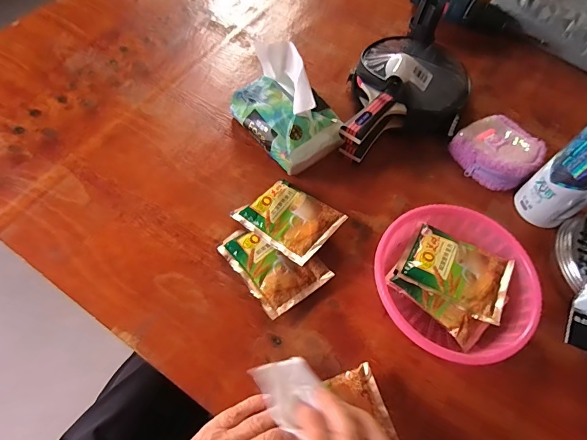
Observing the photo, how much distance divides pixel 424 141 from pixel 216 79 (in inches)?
12.99

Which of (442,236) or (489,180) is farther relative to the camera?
(489,180)

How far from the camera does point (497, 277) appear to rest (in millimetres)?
425

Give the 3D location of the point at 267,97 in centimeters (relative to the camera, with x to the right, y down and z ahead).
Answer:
(-3.4, -16.3, 51.3)

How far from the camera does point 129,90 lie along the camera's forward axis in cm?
58.6

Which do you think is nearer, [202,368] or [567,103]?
[202,368]

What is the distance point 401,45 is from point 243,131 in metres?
0.29

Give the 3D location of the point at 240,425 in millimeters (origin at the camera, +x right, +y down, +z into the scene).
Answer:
(-50, 193, 362)

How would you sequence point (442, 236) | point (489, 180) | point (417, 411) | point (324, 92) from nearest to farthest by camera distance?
point (417, 411)
point (442, 236)
point (489, 180)
point (324, 92)

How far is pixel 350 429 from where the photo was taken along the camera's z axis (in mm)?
328

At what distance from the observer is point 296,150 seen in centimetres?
48.6

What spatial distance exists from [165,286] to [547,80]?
67.7 centimetres

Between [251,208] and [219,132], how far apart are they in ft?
0.48

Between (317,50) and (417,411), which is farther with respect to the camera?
(317,50)

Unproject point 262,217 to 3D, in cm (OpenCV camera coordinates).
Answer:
(-3.8, -0.3, 46.9)

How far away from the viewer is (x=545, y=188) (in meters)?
0.46

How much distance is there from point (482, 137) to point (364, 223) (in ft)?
0.70

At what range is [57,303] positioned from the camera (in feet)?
3.08

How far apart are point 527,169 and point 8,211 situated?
65.3 cm

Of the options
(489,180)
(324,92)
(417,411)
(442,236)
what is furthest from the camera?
(324,92)

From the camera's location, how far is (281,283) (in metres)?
0.43

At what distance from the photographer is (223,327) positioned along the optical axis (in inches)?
16.68

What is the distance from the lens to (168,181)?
51.0 cm
